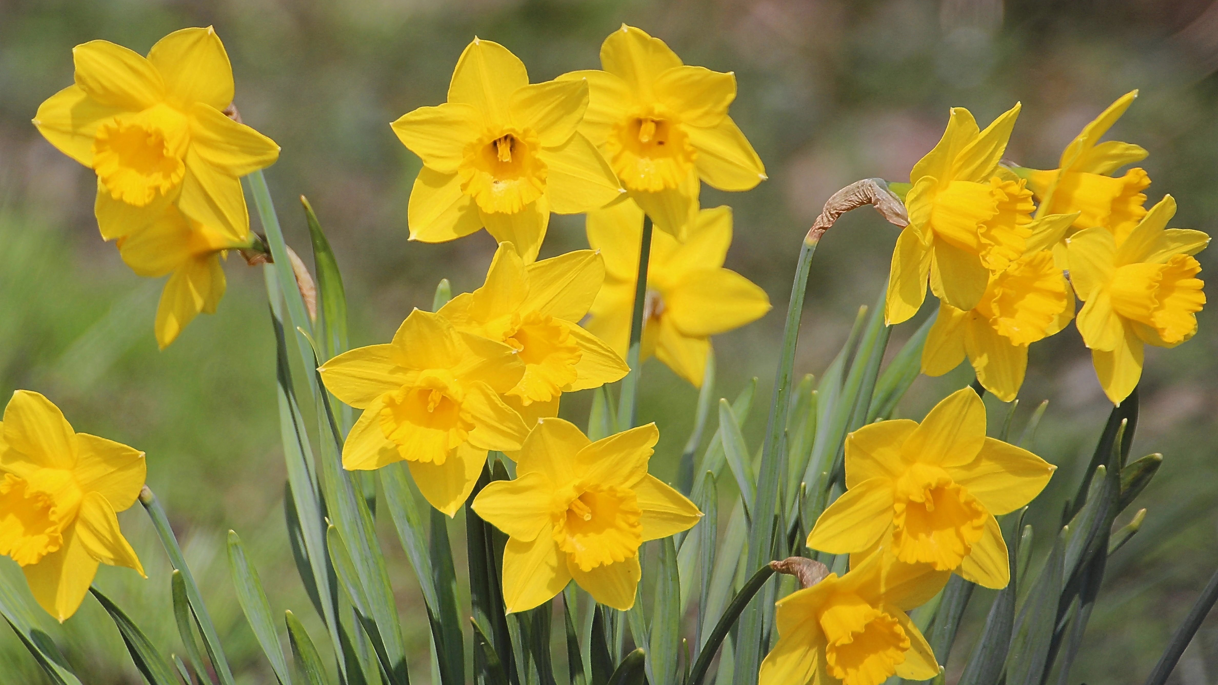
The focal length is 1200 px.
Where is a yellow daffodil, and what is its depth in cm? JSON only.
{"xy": [159, 132], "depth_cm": 38.8}
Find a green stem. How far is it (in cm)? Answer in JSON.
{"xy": [635, 336], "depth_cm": 44.1}
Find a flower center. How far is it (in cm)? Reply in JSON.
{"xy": [934, 518], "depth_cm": 38.0}
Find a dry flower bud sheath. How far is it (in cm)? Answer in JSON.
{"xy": [858, 200], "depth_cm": 38.8}
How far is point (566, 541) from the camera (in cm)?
37.6
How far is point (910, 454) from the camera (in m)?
0.382
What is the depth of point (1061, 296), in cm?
39.1
